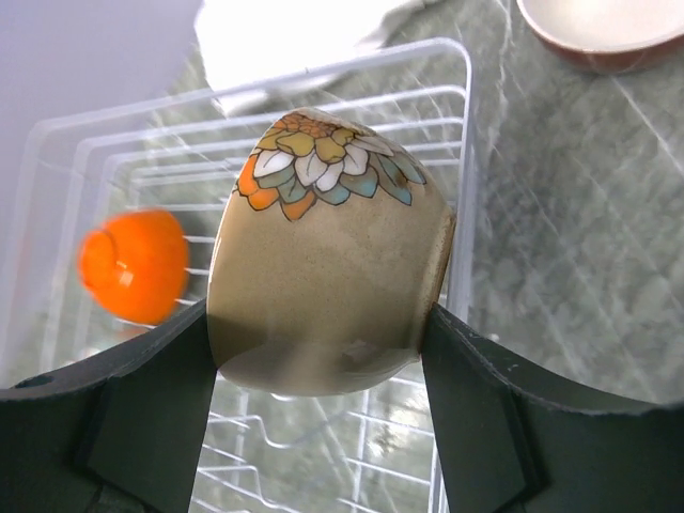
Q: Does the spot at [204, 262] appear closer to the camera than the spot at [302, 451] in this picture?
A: no
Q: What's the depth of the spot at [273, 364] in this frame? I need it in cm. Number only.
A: 12.8
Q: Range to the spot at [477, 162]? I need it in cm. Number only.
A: 29.8
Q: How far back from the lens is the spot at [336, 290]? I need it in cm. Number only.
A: 11.8
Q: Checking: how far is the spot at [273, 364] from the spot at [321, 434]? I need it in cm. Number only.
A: 22.9
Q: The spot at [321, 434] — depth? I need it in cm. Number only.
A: 33.0
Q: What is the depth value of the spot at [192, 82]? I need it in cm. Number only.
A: 46.8
